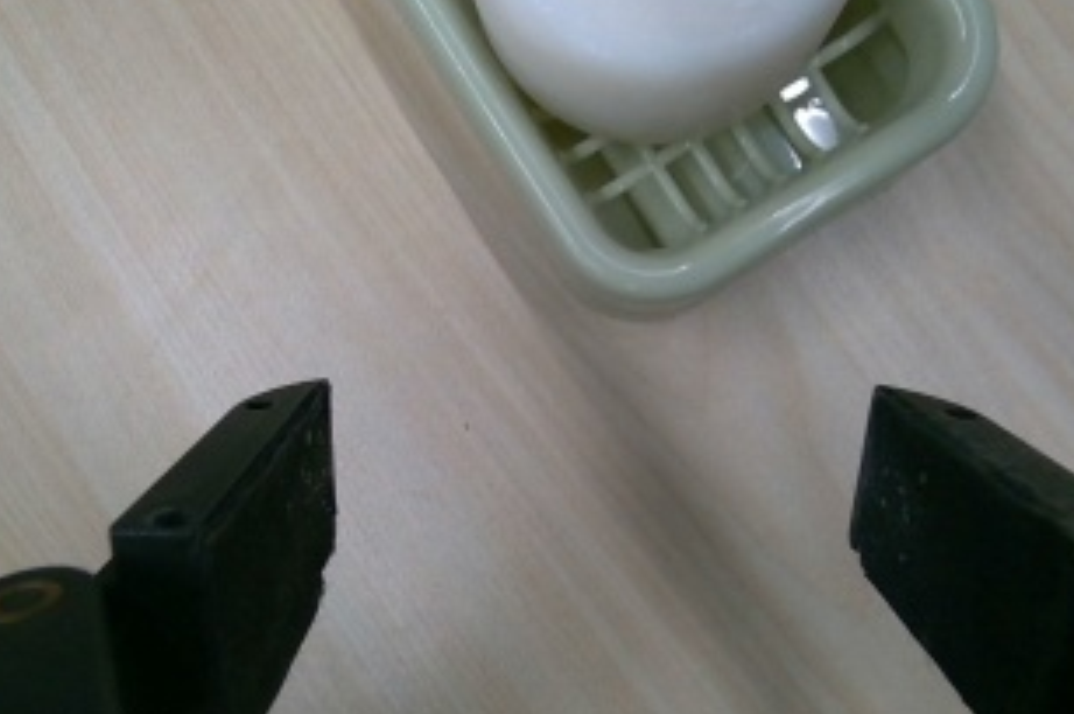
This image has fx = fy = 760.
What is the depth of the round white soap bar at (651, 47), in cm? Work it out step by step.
Physical size: about 5.1 cm
Edges: (495, 47), (816, 47)
Size in the image = 816 - 495 = 321 px
Distance = focal length * physical size / size in the image = 760 * 5.1 / 321 = 12.1 cm
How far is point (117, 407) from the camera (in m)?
0.179
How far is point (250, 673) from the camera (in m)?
0.073
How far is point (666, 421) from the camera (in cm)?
16.9
